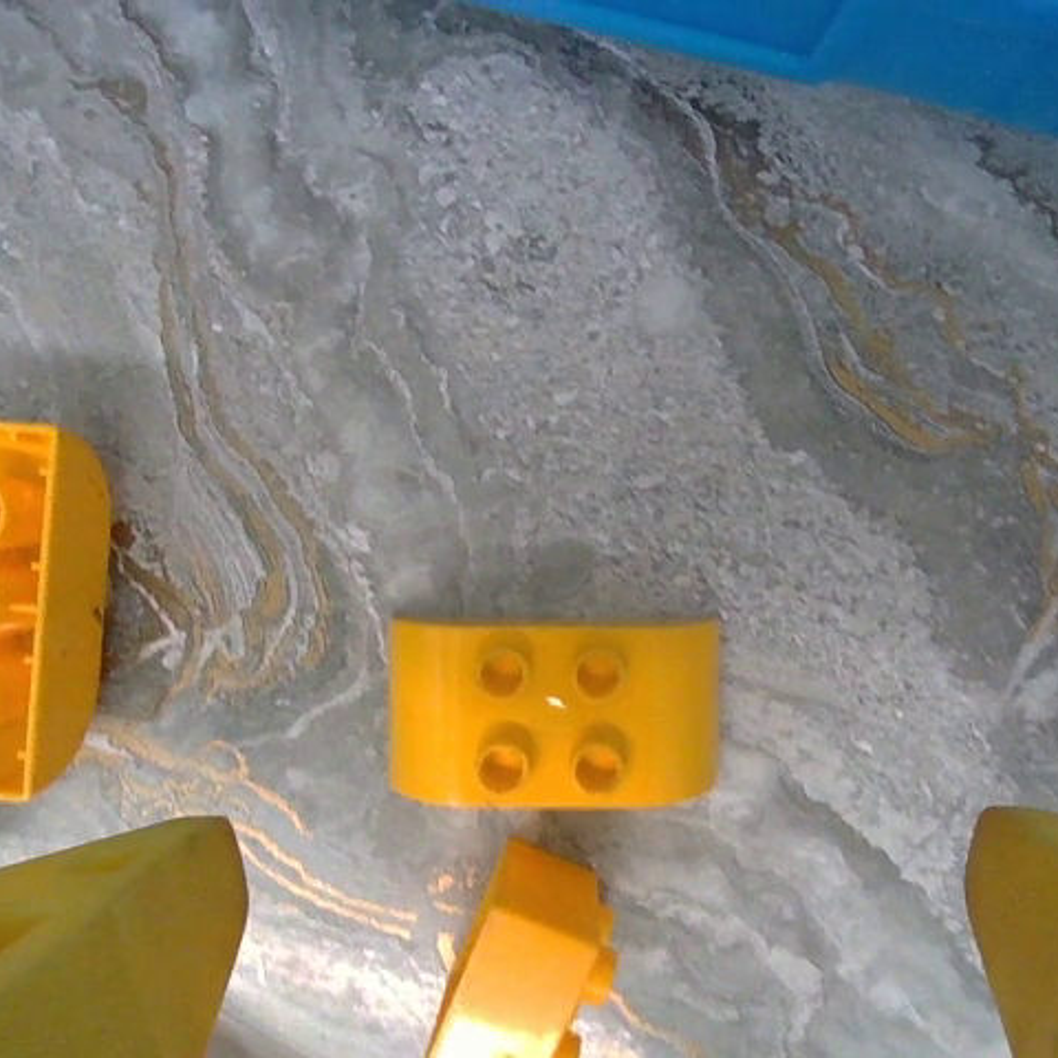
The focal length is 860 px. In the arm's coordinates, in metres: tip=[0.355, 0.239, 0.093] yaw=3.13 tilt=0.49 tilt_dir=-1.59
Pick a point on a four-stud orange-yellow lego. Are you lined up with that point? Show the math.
Four-stud orange-yellow lego: at (554, 706)
Where the gripper would land: (605, 753)
Error right in the picture: about -0.009 m
Error up in the picture: about 0.009 m
Picture right, in the arm's axes = (cos(yaw), sin(yaw)) = (cos(3.13), sin(3.13)) = (-1.000, 0.012)
Picture up, in the arm's axes = (-sin(yaw), cos(yaw)) = (-0.012, -1.000)
Move = error right * picture right + error up * picture up = -0.009 * (-1.000, 0.012) + 0.009 * (-0.012, -1.000) = (0.009, -0.009) m
Target = tip + move = (0.355, 0.239) + (0.009, -0.009) = (0.364, 0.230) m
Distance to move = sqrt(0.009^2 + (-0.009)^2) = 0.013 m
Lined up (within 0.02 m)? 0.013 < 0.02, so yes
